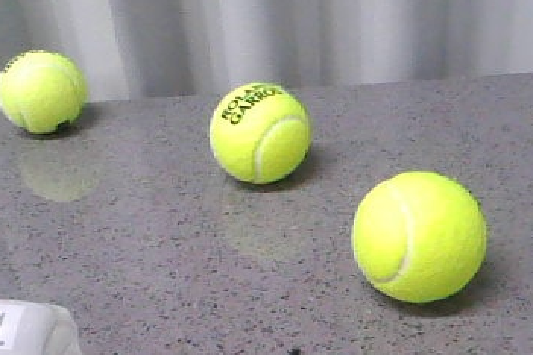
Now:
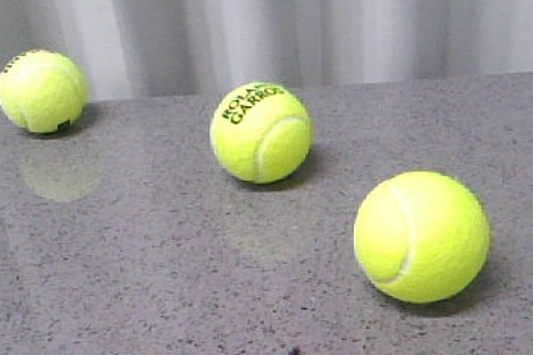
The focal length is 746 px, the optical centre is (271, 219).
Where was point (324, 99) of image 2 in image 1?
[323, 99]
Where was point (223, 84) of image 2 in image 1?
[222, 84]
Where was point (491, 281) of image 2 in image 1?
[488, 281]
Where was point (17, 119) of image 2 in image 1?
[16, 119]
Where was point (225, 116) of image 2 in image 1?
[224, 116]
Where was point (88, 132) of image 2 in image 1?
[87, 133]
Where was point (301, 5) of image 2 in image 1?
[300, 6]
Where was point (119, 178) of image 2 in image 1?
[118, 178]
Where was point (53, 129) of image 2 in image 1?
[52, 129]
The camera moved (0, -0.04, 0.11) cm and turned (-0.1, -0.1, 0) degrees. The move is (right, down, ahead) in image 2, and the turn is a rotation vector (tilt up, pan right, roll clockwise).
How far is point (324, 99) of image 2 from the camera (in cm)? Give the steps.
Same point in image 1: (323, 99)
Lens distortion: small
Without the rotation = (323, 99) rotated by (0.1, 0.1, 0) degrees = (324, 98)
Disparity in y = 98 - 99 = -1 px, too small to triangulate
Depth ~ 63.3 cm
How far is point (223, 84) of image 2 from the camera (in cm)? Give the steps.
Same point in image 1: (222, 84)
Lens distortion: small
Without the rotation = (222, 84) rotated by (0.1, 0.1, 0) degrees = (223, 83)
Disparity in y = 83 - 84 = -1 px, too small to triangulate
Depth ~ 69.2 cm
